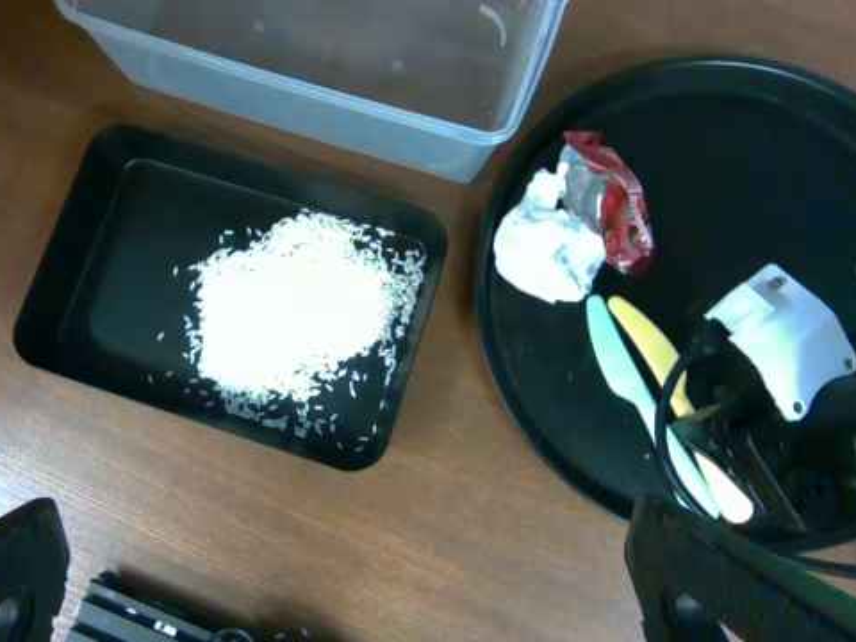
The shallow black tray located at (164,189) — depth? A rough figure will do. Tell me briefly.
Maybe 45 centimeters.

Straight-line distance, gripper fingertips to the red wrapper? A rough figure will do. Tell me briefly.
About 37 centimeters from the red wrapper.

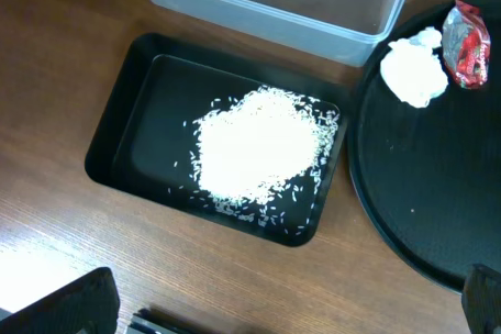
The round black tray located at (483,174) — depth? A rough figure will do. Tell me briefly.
Maybe 42 centimeters.

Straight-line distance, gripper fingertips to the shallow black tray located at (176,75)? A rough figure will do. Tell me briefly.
About 41 centimeters from the shallow black tray located at (176,75).

